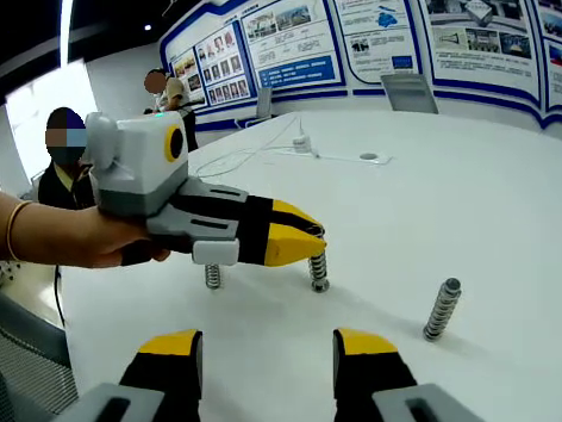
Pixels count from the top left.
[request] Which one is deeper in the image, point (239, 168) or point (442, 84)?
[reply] point (442, 84)
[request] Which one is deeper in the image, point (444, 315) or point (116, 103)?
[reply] point (116, 103)
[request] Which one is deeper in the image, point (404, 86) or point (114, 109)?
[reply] point (114, 109)
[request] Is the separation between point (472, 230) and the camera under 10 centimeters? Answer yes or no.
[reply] no
